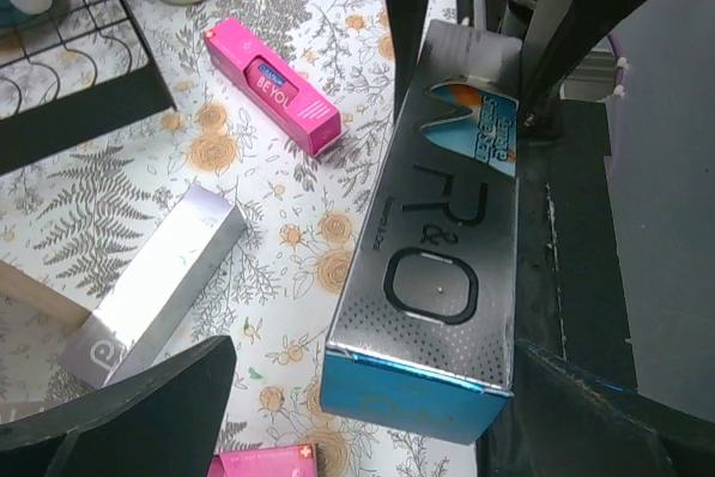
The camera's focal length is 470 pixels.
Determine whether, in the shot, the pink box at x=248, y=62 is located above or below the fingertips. Above
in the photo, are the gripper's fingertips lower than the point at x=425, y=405 No
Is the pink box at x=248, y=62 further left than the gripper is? Yes
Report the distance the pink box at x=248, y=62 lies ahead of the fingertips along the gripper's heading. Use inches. 14.1 in
